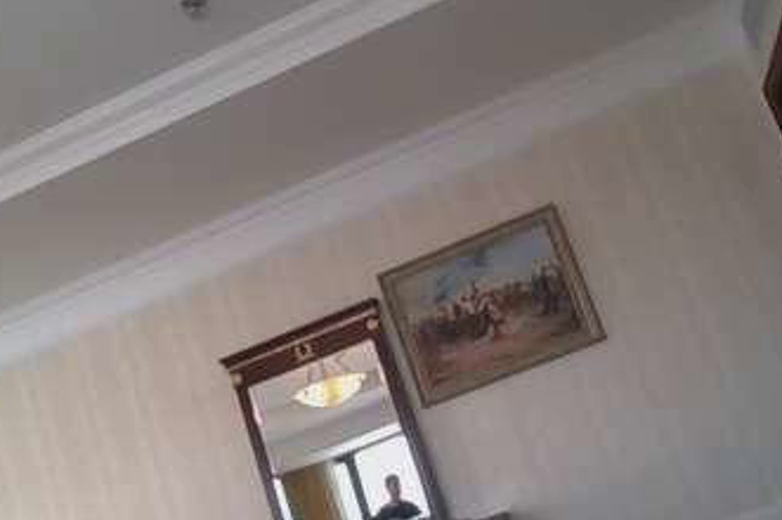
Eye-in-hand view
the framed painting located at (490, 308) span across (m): 0.78
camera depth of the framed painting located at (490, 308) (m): 3.80
